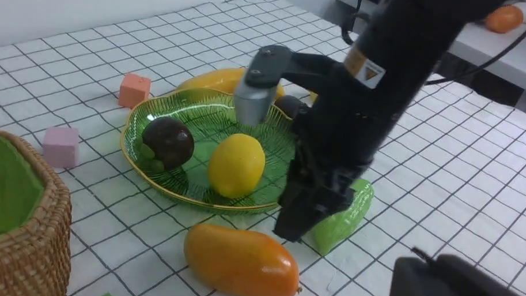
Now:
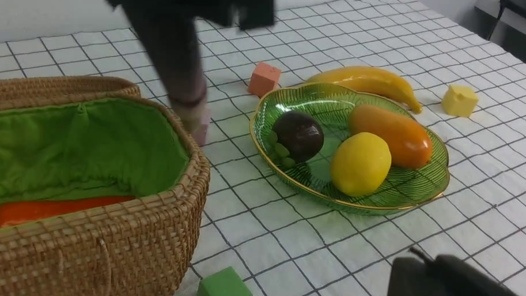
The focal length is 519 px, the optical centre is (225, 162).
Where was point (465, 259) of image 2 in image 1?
[342, 242]
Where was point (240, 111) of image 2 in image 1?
[112, 126]
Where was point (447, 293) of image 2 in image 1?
on the gripper
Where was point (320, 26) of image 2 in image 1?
[189, 30]
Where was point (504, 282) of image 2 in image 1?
[379, 259]
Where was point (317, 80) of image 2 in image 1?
[188, 86]
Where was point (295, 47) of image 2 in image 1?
[166, 54]
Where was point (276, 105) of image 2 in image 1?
[147, 116]
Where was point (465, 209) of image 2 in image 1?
hidden
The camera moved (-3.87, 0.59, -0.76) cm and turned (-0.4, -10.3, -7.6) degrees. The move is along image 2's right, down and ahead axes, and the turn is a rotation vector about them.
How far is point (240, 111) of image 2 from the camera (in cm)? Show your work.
In image 1: (112, 126)
Lens distortion: small
Corrected for the turn = (112, 126) rotated by (0.4, 10.3, 7.6) degrees = (213, 115)
Disparity in x = 213 - 240 = -27 px
Pixels from centre = 213 - 225 = -12 px
Depth = (focal length * move right - pixels from centre * move ahead) / disparity = (519 * (-3.87) - (-12) * (-0.76)) / (-27) = (-2008.53 - 9.12) / (-27) = -2017.65 / (-27) = 74.7 cm
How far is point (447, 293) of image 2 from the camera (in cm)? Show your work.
In image 1: it moves with the camera, so can't triangulate
Depth by eye ~ 9.8 cm
